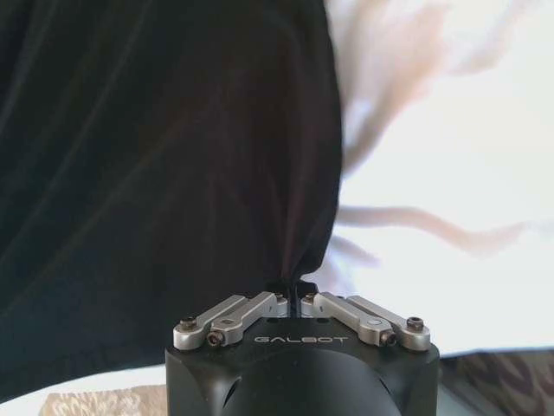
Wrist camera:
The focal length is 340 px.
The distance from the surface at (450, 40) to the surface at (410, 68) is 2.6 cm.
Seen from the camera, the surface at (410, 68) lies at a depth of 21.1 cm.
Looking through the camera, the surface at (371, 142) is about 22.3 cm away.
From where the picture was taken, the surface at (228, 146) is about 25.2 cm away.
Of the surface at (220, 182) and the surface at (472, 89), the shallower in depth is the surface at (472, 89).
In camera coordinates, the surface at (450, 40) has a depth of 20.2 cm.
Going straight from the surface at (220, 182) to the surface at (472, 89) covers 17.5 cm.
